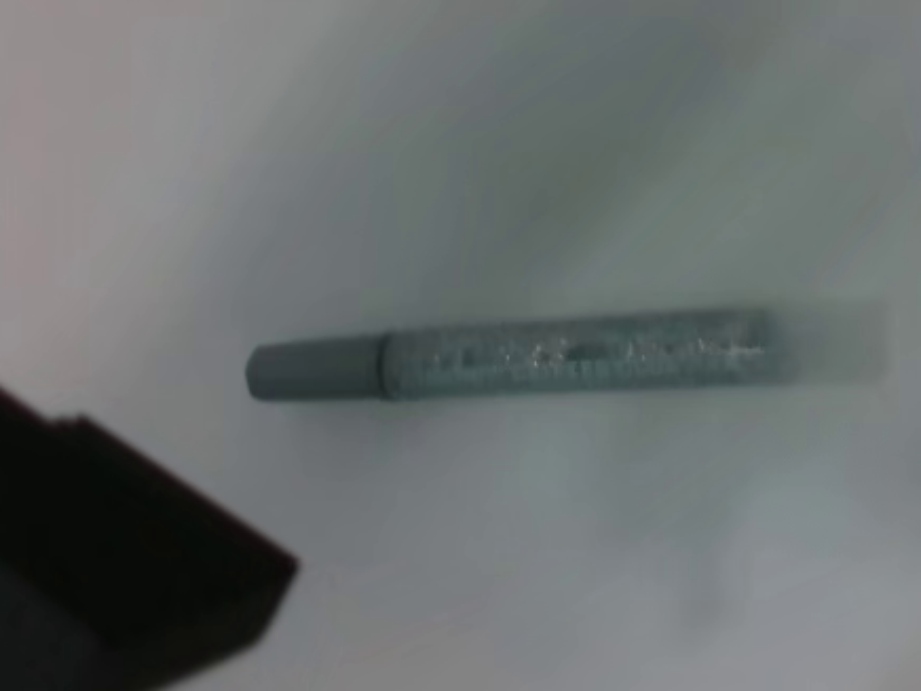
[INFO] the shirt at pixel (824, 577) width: Not in frame
